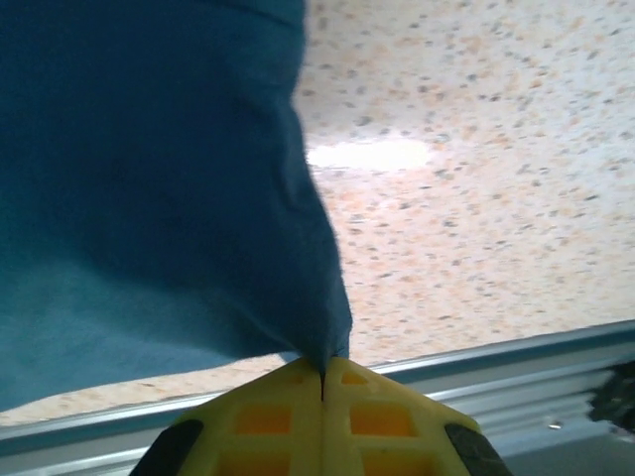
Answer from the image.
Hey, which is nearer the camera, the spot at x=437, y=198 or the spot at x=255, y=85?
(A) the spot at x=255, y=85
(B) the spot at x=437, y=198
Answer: A
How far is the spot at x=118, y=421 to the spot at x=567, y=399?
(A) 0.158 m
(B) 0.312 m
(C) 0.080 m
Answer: B
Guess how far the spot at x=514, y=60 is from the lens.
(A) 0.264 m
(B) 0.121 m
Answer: B
